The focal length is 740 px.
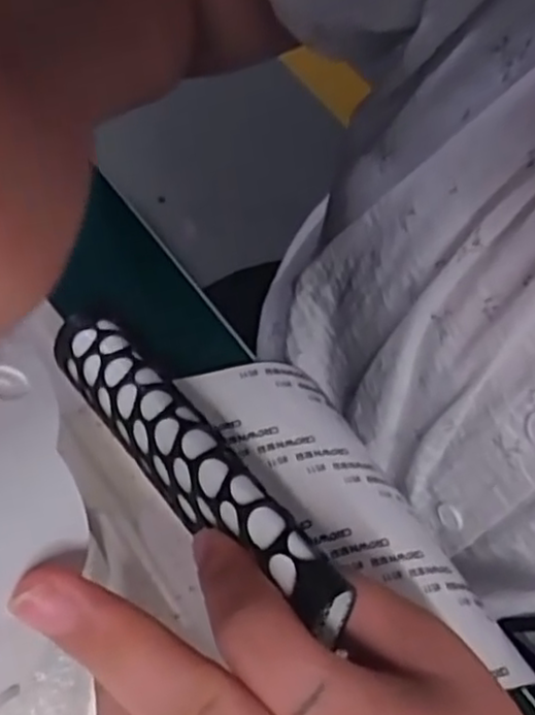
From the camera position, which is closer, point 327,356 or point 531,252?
point 531,252

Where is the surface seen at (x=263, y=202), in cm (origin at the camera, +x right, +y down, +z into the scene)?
(-0.7, -24.7, 121.1)

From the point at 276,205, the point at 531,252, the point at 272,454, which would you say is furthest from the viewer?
the point at 276,205

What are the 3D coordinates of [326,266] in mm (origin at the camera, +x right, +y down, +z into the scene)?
(25, -39, 324)

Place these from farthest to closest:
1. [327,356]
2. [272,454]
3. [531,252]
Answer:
[327,356], [272,454], [531,252]

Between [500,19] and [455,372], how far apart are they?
0.109 metres

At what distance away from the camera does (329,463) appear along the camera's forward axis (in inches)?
10.31

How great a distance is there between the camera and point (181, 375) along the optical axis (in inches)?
10.75

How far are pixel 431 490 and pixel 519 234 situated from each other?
0.121 metres

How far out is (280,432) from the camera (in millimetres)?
265

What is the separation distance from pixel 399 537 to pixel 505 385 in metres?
0.062

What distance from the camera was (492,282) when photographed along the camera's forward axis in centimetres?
24.0

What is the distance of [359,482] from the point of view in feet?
0.860

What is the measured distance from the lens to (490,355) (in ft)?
0.796

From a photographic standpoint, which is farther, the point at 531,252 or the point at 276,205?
the point at 276,205

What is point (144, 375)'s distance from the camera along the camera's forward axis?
216mm

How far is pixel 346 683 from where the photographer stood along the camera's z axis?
5.85 inches

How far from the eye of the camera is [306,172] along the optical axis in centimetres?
121.2

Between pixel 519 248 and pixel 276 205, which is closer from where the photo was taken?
pixel 519 248

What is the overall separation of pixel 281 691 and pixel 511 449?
137 millimetres

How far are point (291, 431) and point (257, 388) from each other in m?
0.021

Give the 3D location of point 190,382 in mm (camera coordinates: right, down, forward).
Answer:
(-29, 9, 272)

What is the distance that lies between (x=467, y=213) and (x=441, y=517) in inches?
5.19
